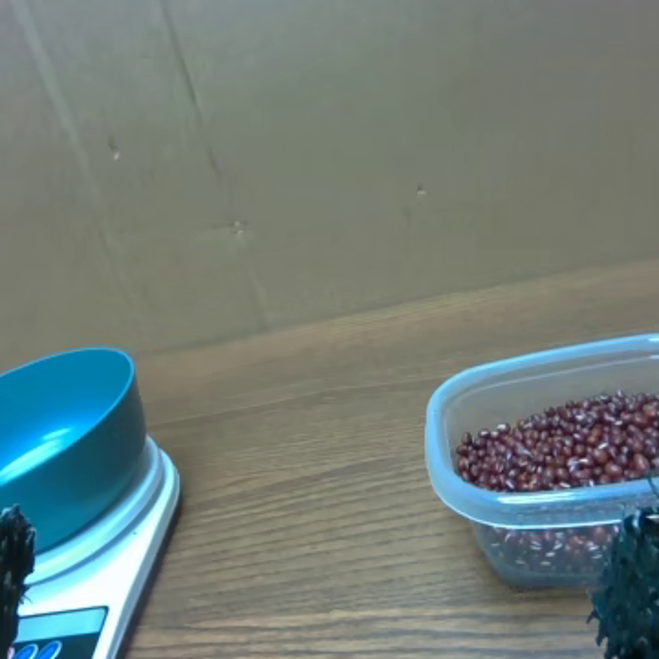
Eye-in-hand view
Which half of the picture would contain the small white rectangular scale at (92,575), left or right, after a flip that keeps the left and right edges where they are?
=> Left.
Counting pixel columns from the left edge, does the blue bowl at (33,442) come before the middle column?
=> Yes.
